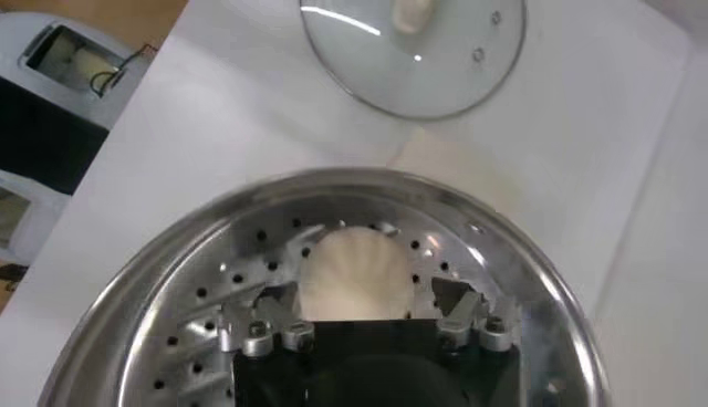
range to pixel [198, 112] = 0.393 m
depth margin pixel [684, 29] over pixel [451, 331] = 0.353 m
sensor-to-pixel [370, 237] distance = 0.259 m
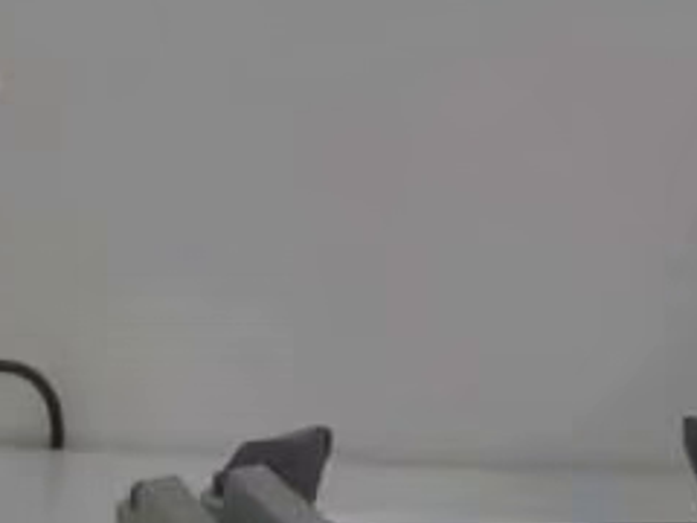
range to pixel [376, 457] = 0.614 m
sensor-to-pixel [402, 370] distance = 0.611 m
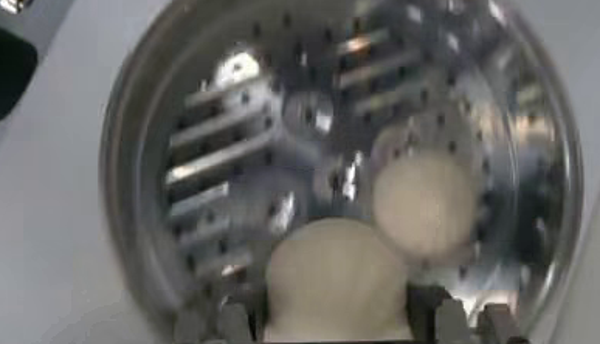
range to pixel [479, 11] = 0.339 m
sensor-to-pixel [462, 93] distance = 0.381 m
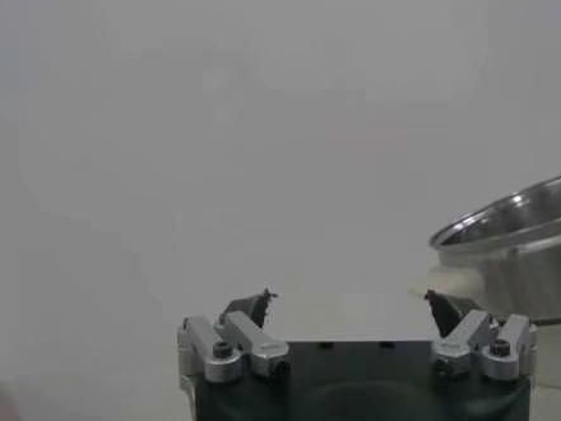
range to pixel [367, 60] = 0.617 m
sensor-to-pixel [60, 308] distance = 0.634 m
